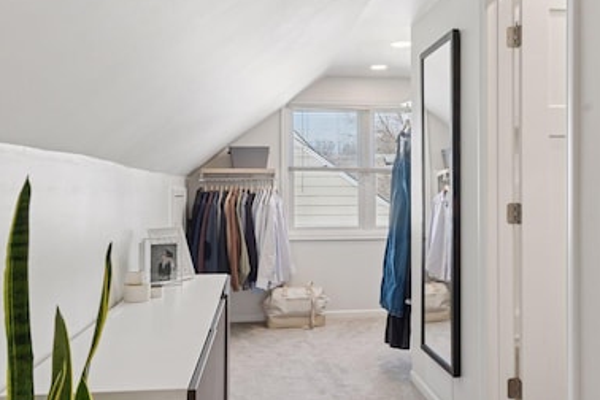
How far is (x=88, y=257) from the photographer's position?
84.3 inches

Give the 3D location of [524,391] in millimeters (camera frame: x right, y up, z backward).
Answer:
(974, -828, -2557)

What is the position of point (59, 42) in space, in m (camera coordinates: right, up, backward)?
(-0.44, 0.29, -1.16)

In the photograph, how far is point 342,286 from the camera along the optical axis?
5859mm

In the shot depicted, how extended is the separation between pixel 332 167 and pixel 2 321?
15.4ft

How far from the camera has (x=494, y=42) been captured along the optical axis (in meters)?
2.55

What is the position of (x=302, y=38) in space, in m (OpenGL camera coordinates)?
(0.02, 0.81, -3.06)

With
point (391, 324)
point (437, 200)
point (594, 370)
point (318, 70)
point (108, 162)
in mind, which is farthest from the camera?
point (318, 70)

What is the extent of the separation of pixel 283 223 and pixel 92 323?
132 inches

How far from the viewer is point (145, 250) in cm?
287

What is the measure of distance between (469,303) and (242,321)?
324 cm

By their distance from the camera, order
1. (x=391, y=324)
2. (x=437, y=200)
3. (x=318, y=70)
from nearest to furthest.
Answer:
(x=437, y=200)
(x=391, y=324)
(x=318, y=70)

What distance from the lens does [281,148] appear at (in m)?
5.84

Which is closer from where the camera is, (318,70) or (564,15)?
(564,15)

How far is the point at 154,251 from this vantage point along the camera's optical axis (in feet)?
9.56

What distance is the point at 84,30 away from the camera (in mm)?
1196

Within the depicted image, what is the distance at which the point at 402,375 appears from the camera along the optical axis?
3.95m

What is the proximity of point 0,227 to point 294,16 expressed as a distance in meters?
1.45

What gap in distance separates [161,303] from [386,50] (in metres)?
3.02

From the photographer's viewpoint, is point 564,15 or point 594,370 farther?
point 564,15

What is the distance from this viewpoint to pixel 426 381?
136 inches

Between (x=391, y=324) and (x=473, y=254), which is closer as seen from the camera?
(x=473, y=254)

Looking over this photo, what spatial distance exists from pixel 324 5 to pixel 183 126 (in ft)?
3.00
